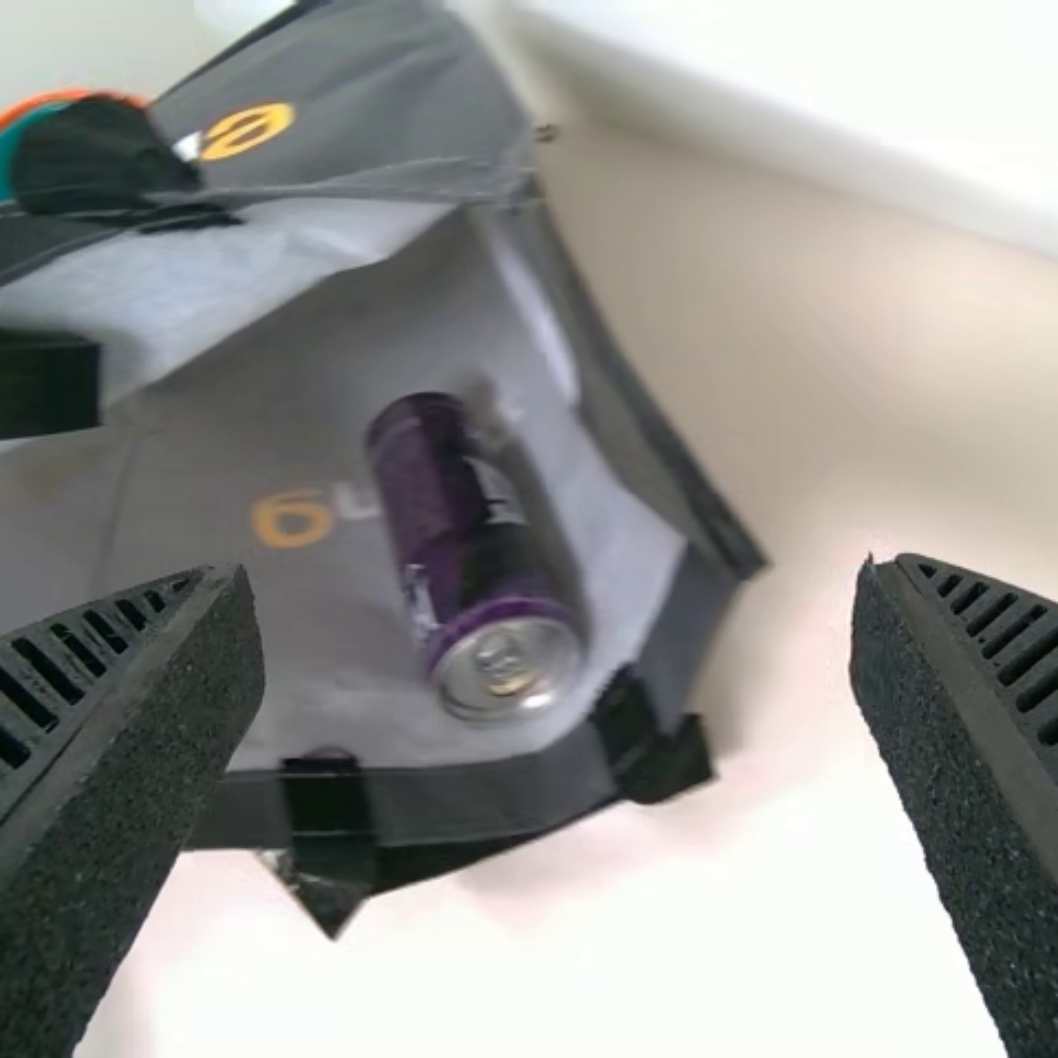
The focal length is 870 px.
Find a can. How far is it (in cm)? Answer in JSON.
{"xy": [492, 627], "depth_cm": 31.1}
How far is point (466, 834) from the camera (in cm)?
32.1
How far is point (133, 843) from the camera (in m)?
0.08
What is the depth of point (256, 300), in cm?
23.0
